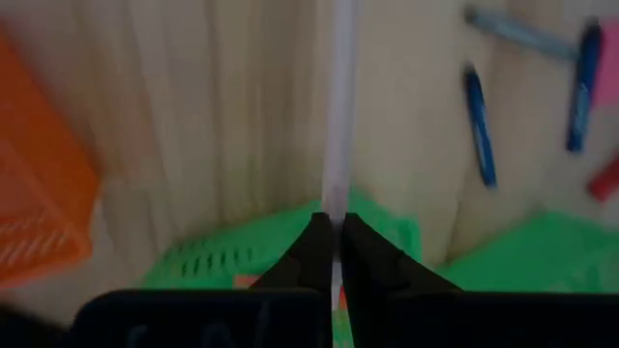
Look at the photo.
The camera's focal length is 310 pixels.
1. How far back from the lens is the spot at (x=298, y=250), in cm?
About 7.6 cm.
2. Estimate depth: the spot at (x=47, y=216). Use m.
About 0.147 m.
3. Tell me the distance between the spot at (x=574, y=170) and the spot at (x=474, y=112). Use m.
About 0.114 m.
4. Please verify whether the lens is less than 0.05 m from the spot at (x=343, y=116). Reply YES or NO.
NO.
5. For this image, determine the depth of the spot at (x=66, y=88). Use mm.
About 148 mm.
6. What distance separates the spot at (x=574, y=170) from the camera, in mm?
About 237 mm.
